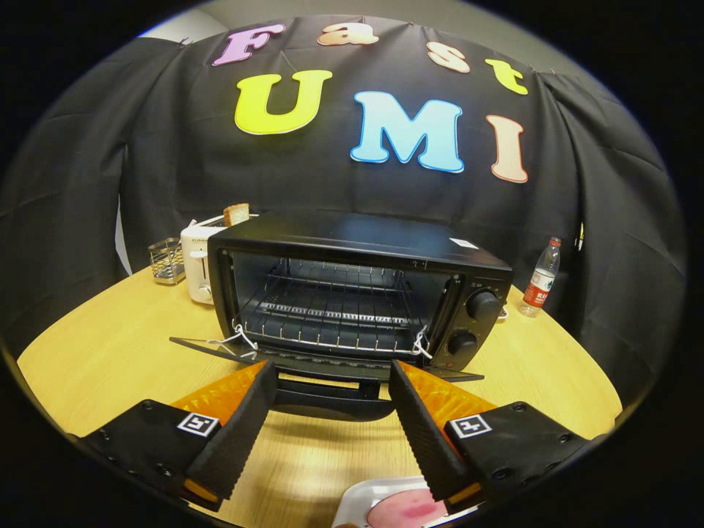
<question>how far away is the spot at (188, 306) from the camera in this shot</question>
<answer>The spot at (188, 306) sits 36.7 cm from the camera.</answer>
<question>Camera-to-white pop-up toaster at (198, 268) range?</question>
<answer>The white pop-up toaster at (198, 268) sits 36.0 cm from the camera.</answer>
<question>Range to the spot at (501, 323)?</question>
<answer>The depth of the spot at (501, 323) is 40.8 cm.</answer>
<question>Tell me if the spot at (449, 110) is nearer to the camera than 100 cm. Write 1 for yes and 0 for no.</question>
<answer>1</answer>
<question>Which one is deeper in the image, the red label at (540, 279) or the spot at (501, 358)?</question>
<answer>Of the spot at (501, 358) and the red label at (540, 279), the one farther from the camera is the red label at (540, 279).</answer>
